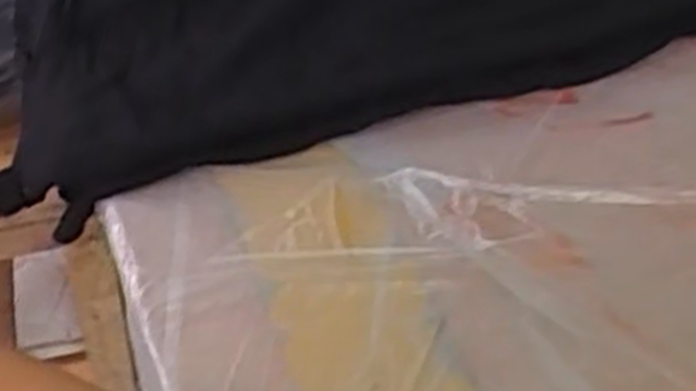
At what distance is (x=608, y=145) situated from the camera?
20.29 inches

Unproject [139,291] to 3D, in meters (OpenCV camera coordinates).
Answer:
(-0.087, 0.040, 0.442)

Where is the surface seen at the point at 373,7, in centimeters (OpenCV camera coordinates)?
(1.4, -10.4, 57.8)

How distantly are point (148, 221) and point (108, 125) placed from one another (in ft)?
0.19

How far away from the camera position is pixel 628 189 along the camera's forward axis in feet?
1.63

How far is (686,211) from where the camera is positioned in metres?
0.49

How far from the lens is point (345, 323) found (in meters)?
0.43

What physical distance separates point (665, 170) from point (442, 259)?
126 millimetres

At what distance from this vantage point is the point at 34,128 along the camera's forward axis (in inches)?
20.06

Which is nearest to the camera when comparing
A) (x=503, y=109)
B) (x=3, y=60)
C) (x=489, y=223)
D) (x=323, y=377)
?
(x=323, y=377)

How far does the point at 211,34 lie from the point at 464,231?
19.3 cm

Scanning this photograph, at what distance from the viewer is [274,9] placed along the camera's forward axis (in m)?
0.57

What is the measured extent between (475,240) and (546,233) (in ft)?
0.11

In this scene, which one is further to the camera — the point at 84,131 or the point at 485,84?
the point at 485,84

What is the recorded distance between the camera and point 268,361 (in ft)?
1.37

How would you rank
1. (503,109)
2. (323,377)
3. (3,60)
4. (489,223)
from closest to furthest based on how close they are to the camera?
(323,377)
(489,223)
(503,109)
(3,60)

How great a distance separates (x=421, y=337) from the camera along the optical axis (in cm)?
43.0

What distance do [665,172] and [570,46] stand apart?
0.09m

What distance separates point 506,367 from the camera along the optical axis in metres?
0.41

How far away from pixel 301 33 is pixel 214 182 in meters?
0.11

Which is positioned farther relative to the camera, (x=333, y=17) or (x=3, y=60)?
(x=3, y=60)

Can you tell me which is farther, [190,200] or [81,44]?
[81,44]

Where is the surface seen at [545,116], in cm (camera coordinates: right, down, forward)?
(10.1, -4.0, 53.9)
